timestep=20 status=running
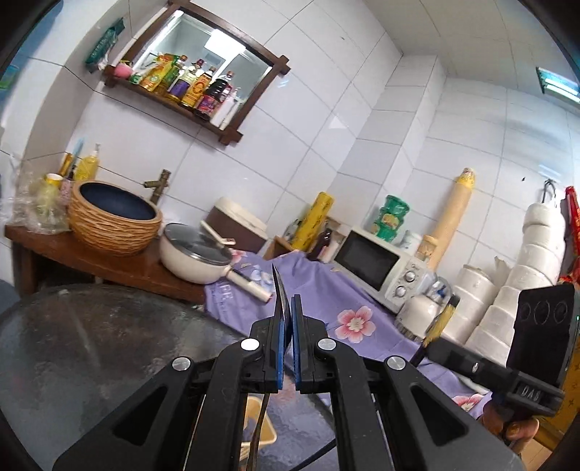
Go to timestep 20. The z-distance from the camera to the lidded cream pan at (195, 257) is 66.3 centimetres.
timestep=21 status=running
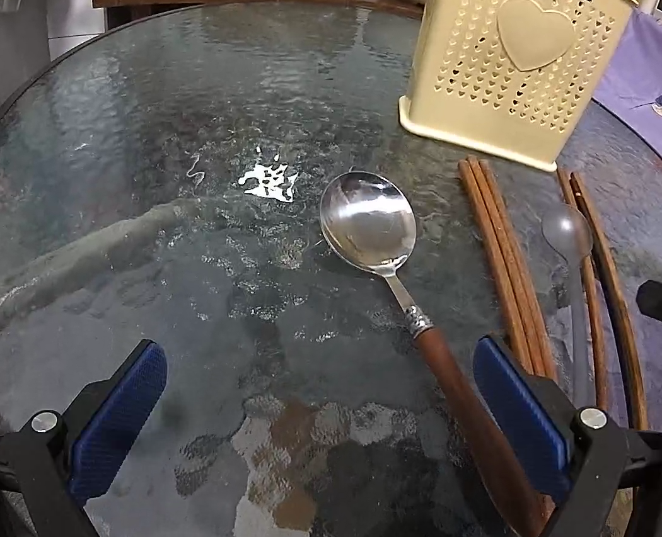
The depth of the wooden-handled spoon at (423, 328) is 14.5 centimetres.
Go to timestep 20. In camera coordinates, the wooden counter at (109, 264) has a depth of 50.6 centimetres.
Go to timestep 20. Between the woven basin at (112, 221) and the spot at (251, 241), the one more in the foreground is the woven basin at (112, 221).
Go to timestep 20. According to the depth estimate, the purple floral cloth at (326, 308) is 92.5 centimetres from the camera.
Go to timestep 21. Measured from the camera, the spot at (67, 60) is 28.1 centimetres away.
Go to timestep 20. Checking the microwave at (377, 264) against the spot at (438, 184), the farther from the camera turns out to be the spot at (438, 184).
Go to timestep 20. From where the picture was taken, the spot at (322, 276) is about 103.8 centimetres away.
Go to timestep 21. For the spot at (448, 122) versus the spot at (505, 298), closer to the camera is the spot at (505, 298).
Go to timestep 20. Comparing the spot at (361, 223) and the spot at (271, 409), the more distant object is the spot at (361, 223).
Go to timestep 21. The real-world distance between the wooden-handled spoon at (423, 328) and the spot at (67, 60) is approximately 40.2 centimetres.
